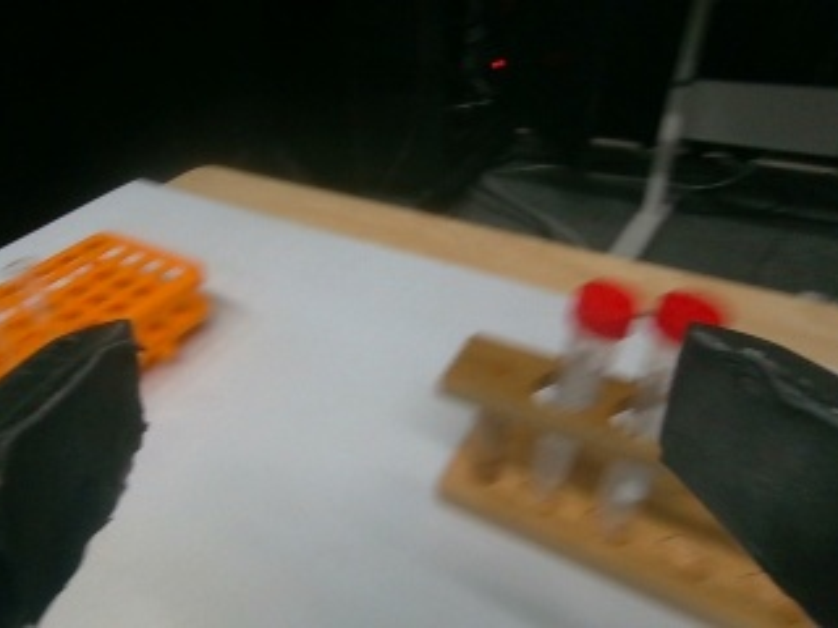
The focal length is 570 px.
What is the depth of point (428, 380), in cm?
35.0
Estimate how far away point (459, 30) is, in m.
1.793
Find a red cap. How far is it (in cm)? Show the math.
Location: (603, 302)
Endpoints: (576, 297), (632, 318)
Apparent span = sqrt((632 - 576)^2 + (318 - 297)^2) = 60 px
Actual span: about 1.8 cm
Distance from the camera = focal length * actual span / apparent span = 570 * 1.8 / 60 = 17.1 cm
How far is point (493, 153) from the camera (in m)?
1.992
